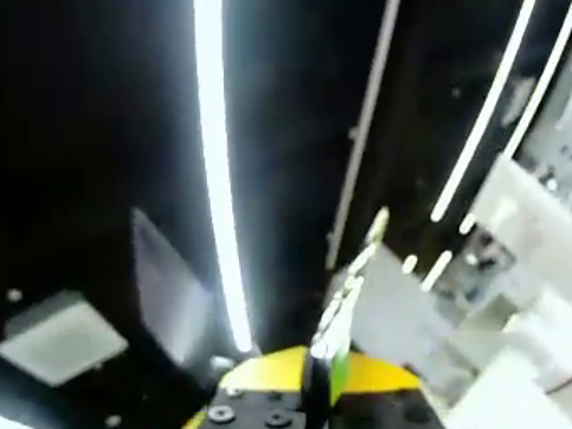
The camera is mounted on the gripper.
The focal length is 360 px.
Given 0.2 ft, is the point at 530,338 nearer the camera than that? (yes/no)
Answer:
no
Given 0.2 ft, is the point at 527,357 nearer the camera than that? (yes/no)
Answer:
no
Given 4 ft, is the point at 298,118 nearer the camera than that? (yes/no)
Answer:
no
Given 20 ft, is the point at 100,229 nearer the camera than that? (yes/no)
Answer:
yes
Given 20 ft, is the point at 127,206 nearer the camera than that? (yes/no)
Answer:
yes
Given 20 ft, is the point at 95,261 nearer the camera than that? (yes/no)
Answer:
yes
